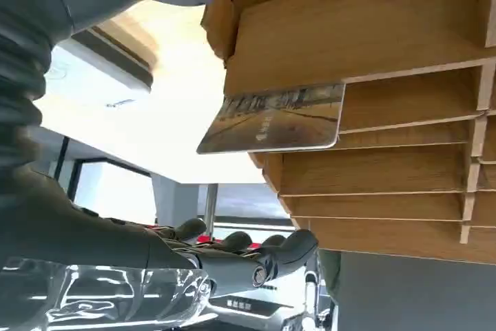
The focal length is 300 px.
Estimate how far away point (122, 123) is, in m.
0.412
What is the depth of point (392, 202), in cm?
18.5
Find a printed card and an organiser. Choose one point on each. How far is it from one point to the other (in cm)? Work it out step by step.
Printed card: at (273, 121), depth ≈ 11.8 cm
Organiser: at (397, 41), depth ≈ 11.4 cm
Difference across the image ≈ 5.6 cm
Depth difference = 11.8 - 11.4 = 0.4 cm
Total distance = √(difference across the image² + depth difference²) = √(5.6² + 0.4²) = 5.6 cm
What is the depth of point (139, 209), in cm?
372.1
